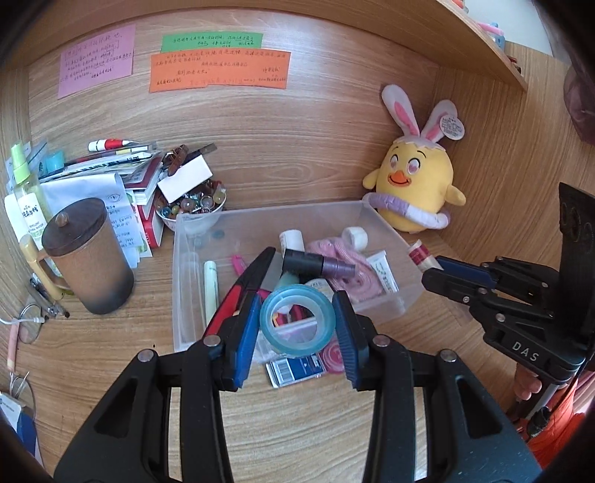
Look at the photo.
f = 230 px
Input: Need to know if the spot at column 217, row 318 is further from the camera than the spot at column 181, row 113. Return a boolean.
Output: false
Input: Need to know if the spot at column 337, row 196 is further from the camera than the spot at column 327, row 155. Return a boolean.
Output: true
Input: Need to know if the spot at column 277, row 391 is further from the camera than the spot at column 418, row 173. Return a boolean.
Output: false
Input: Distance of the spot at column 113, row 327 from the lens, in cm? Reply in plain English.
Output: The depth of the spot at column 113, row 327 is 18.4cm.
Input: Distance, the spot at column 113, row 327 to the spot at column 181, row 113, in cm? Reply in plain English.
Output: The distance from the spot at column 113, row 327 to the spot at column 181, row 113 is 30.3cm.
